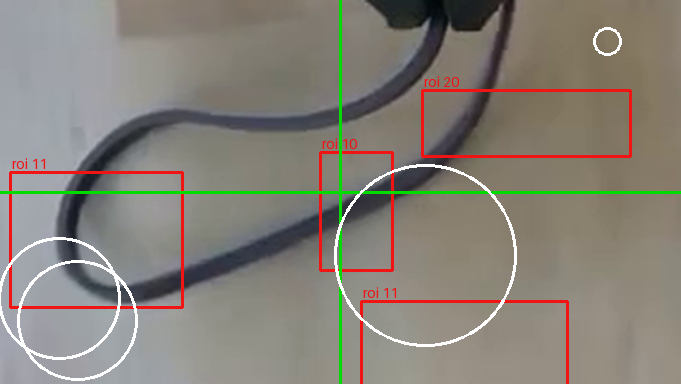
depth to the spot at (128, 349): 0.14 meters
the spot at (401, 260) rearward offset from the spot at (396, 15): 0.03 meters
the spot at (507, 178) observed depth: 0.12 meters
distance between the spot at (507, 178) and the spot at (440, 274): 0.02 meters
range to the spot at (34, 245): 0.14 meters
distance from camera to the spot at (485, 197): 0.12 meters
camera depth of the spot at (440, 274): 0.13 meters
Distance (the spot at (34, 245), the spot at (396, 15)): 0.07 meters
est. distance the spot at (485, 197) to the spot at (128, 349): 0.06 meters
